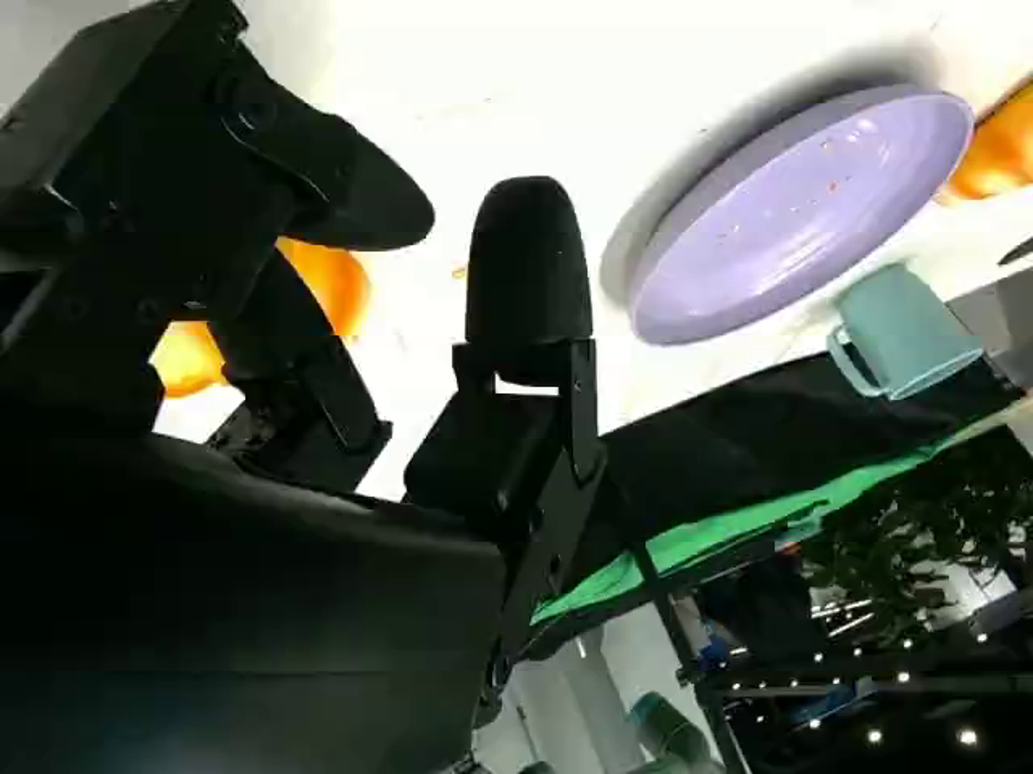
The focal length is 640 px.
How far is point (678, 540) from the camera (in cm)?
99.3
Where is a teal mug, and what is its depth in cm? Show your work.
Position in the image: (912, 342)
Edges: (848, 377), (940, 302)
Size in the image = √((940 − 848)² + (377 − 302)²) = 119 px
True size ≈ 9.1 cm
Depth = focal length × true size / size in the image = 640 × 9.1 / 119 = 48.9 cm
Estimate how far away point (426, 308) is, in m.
0.31
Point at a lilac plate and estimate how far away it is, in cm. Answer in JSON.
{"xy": [827, 184], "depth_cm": 34.5}
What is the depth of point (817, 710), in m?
4.92
